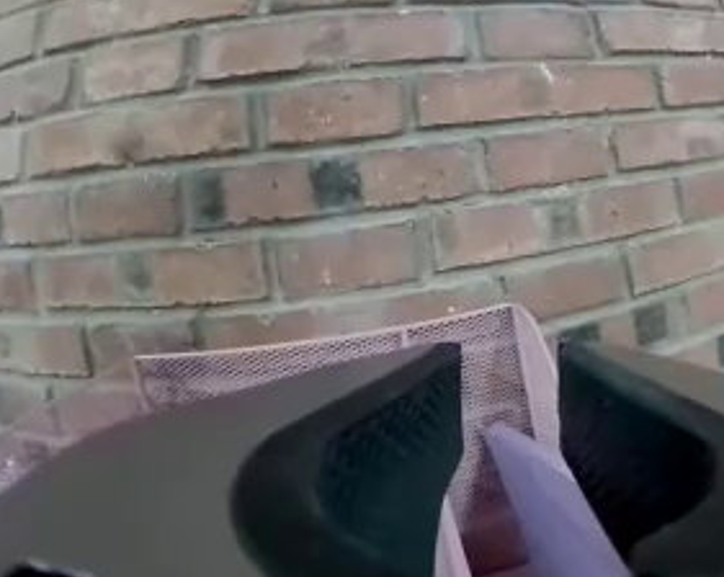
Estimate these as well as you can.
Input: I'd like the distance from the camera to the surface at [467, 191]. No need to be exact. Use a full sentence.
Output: The surface at [467, 191] sits 30 centimetres from the camera.
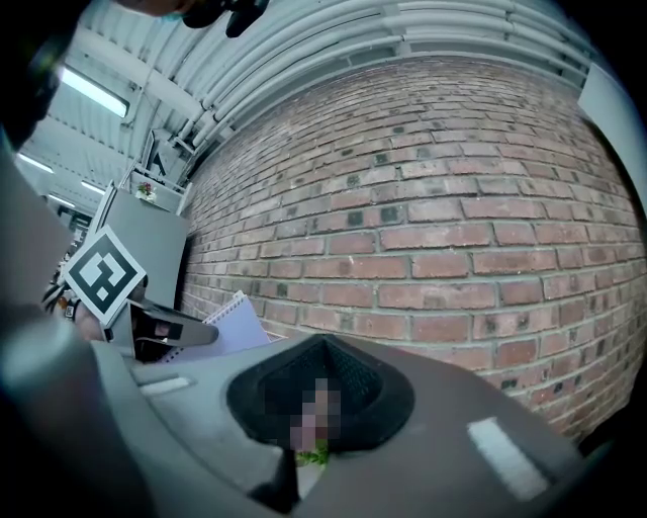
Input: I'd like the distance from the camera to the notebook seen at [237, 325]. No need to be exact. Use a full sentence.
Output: The notebook seen at [237, 325] sits 21 centimetres from the camera.
